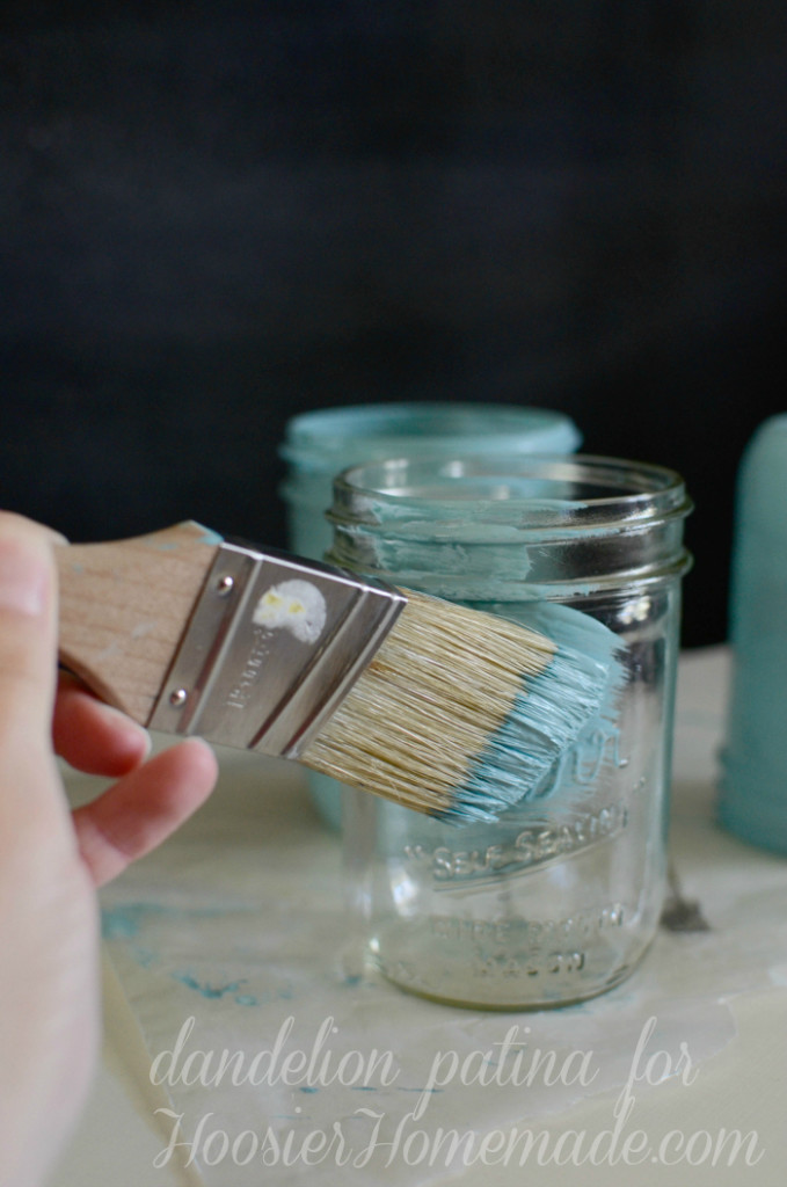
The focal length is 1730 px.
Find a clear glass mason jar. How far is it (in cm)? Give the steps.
Location: (595, 796)
Edges: (519, 1005), (533, 454)
Apparent size = sqrt((533 - 519)^2 + (1005 - 454)^2) = 551 px
Actual size ≈ 12.5 cm
Distance from the camera = focal length * actual size / apparent size = 1730 * 12.5 / 551 = 39.2 cm
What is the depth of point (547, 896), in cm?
39.6
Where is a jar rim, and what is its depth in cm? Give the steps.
Location: (512, 492)
Edges: (335, 492), (687, 495)
Apparent size = sqrt((687 - 335)^2 + (495 - 492)^2) = 352 px
Actual size ≈ 8.6 cm
Distance from the camera = focal length * actual size / apparent size = 1730 * 8.6 / 352 = 42.3 cm
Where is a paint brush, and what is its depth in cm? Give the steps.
Location: (328, 670)
Edges: (62, 603), (580, 727)
Apparent size = sqrt((580 - 62)^2 + (727 - 603)^2) = 533 px
Actual size ≈ 10.8 cm
Distance from the camera = focal length * actual size / apparent size = 1730 * 10.8 / 533 = 35.1 cm
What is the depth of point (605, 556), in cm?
37.8
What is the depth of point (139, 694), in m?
0.340
